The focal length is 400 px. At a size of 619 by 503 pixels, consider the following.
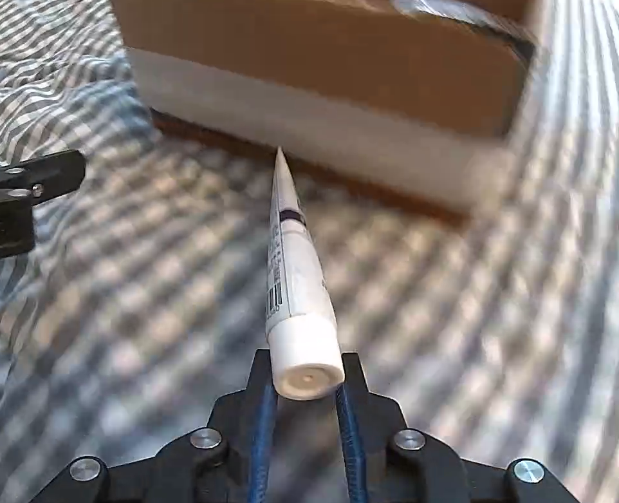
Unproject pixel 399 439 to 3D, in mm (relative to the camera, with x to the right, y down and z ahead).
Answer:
(19, 40, 76)

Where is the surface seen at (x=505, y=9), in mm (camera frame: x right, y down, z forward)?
(146, -181, 229)

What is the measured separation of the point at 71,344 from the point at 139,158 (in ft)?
0.404

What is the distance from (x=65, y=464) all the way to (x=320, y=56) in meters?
0.189

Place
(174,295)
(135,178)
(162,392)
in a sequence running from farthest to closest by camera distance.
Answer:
1. (135,178)
2. (174,295)
3. (162,392)

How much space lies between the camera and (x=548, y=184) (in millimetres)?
200

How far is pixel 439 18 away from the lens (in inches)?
4.47

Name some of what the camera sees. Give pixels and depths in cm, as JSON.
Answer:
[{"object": "tube", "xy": [294, 272], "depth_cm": 12.2}]

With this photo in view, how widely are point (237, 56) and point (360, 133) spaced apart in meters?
0.067

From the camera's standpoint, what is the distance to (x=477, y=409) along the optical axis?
0.121 meters

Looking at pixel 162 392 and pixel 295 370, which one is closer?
pixel 295 370

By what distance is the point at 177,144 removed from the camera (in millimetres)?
228

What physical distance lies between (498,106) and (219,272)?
0.424 ft

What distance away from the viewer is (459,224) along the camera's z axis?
0.189 meters

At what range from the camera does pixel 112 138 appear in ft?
0.744

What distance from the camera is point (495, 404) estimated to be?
0.122 metres

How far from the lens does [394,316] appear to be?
0.155m

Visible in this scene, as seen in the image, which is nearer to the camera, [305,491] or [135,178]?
[305,491]
